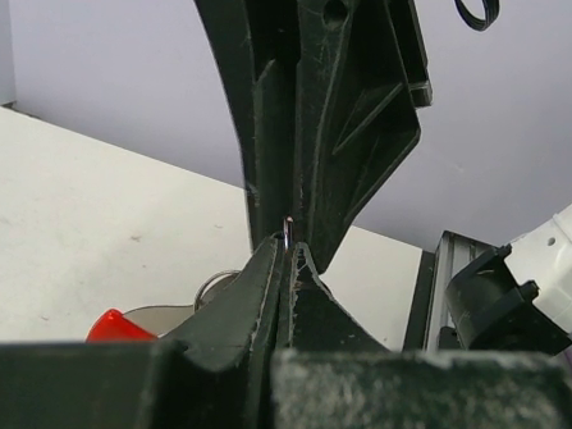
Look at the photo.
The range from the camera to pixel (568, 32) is five hundred forty-two millimetres.
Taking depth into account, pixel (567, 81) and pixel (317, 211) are five hundred forty millimetres apart.
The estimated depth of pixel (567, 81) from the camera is five hundred sixty-five millimetres.
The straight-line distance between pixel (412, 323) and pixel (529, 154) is two hundred sixty-seven millimetres.
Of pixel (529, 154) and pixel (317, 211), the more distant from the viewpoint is pixel (529, 154).
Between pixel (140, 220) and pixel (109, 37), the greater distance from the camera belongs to pixel (109, 37).
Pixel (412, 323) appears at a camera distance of five hundred forty-three millimetres.
